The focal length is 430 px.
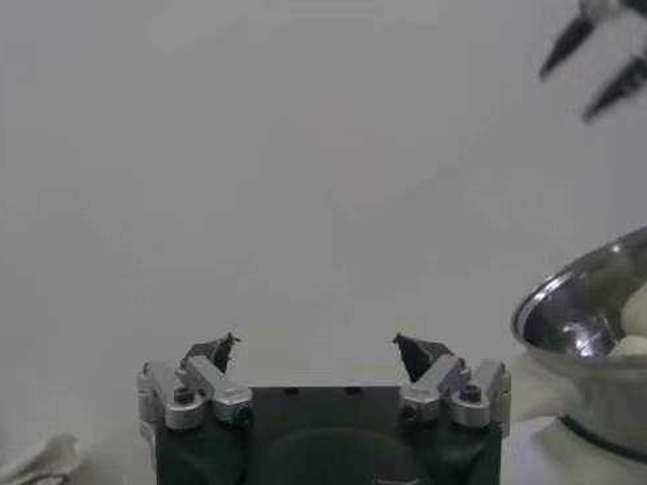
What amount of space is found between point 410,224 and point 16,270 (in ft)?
2.10

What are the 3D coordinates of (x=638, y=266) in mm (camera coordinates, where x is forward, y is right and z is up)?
(441, 305, -24)

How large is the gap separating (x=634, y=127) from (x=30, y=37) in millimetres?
929

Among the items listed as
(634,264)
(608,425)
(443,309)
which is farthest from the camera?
(443,309)

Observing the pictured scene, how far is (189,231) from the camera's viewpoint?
65.3 centimetres

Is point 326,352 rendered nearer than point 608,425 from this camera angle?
No

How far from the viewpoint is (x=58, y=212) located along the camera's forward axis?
0.67 m

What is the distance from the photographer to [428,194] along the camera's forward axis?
64.1 centimetres

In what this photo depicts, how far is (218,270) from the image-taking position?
2.135 ft

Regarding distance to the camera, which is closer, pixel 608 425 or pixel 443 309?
pixel 608 425

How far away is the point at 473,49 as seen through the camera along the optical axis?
64.6 centimetres

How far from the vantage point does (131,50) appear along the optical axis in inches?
25.74

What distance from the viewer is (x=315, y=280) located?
645 millimetres

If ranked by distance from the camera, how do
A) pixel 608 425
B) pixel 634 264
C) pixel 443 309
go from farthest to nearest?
pixel 443 309 → pixel 634 264 → pixel 608 425

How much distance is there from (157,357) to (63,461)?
0.686 feet

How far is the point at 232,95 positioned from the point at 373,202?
26.6cm

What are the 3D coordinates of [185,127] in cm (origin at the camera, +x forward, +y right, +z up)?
(65.2, -21.3, 17.7)

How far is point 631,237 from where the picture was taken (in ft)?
1.47

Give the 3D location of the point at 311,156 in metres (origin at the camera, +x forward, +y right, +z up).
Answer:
(0.644, -0.019, 0.127)

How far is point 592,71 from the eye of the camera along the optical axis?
645 mm

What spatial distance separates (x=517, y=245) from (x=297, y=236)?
1.047 feet

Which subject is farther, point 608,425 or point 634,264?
point 634,264

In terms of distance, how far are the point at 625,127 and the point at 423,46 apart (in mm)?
310
